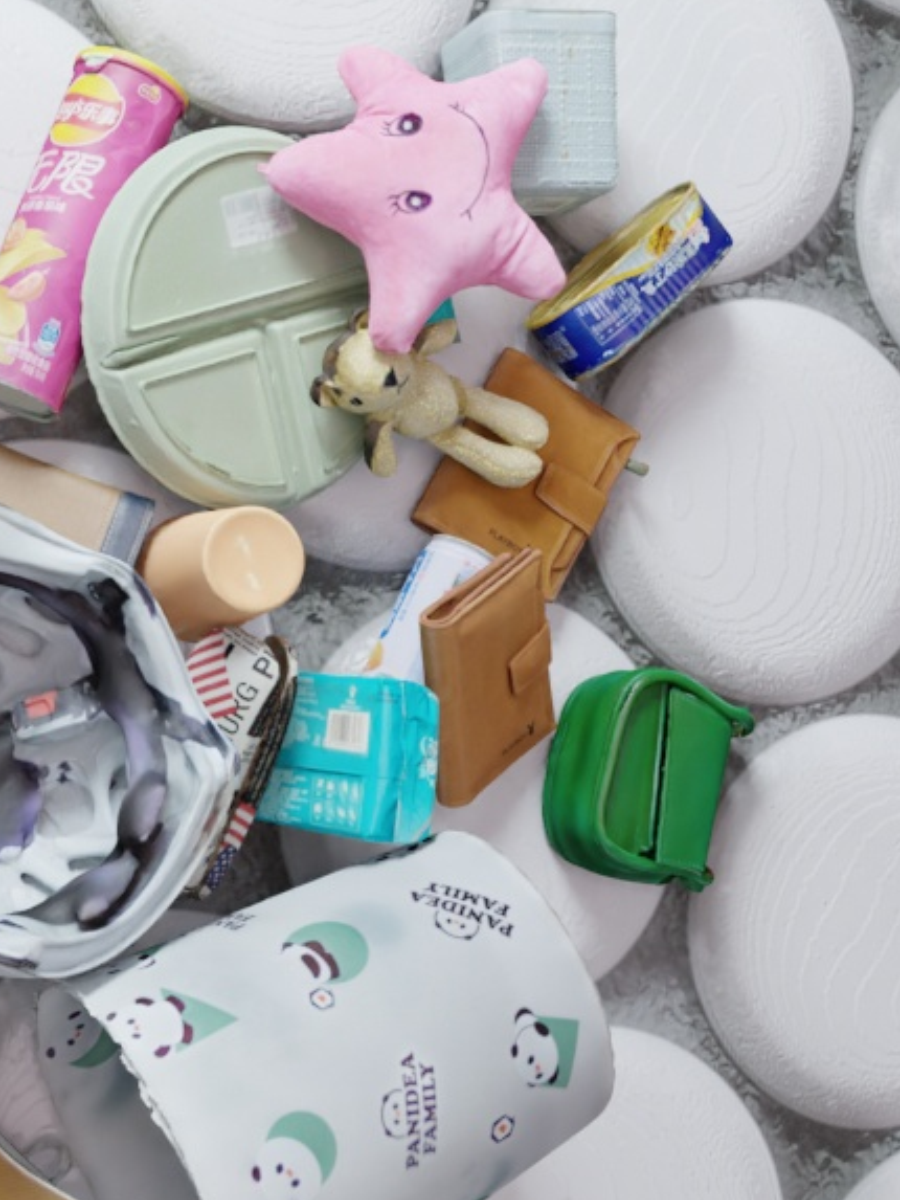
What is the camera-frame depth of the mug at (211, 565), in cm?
110.1
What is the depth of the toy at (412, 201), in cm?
111.4
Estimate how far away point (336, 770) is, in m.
1.08
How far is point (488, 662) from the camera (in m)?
1.14
